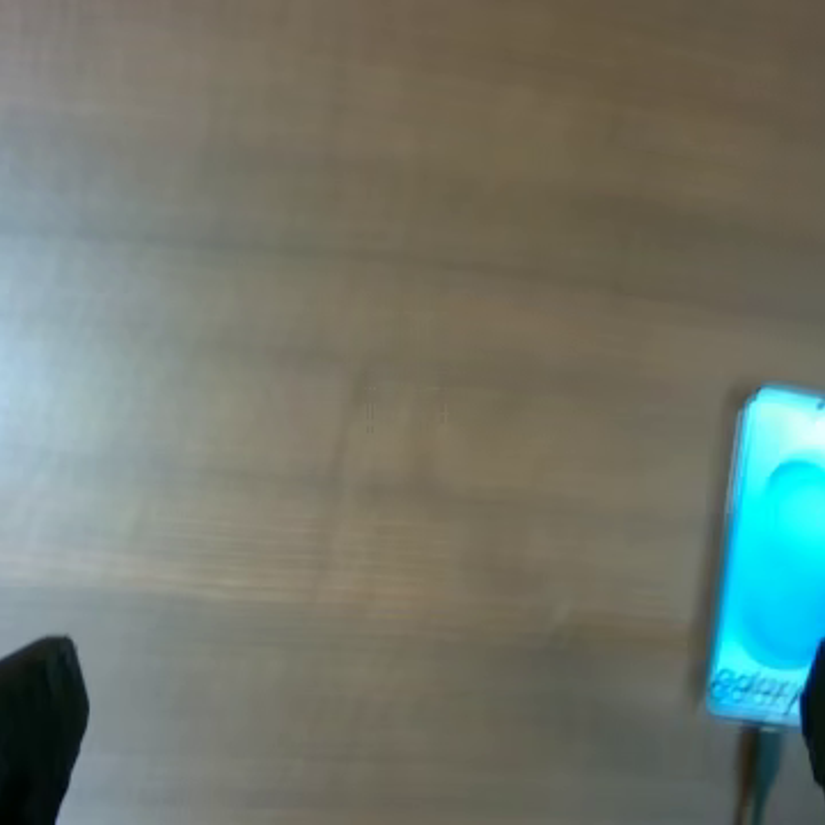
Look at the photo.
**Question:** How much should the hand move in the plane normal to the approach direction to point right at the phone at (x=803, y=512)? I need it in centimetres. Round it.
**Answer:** Right: 16 cm, down: 12 cm

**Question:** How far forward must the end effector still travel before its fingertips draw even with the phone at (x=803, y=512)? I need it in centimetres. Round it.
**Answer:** 21 cm

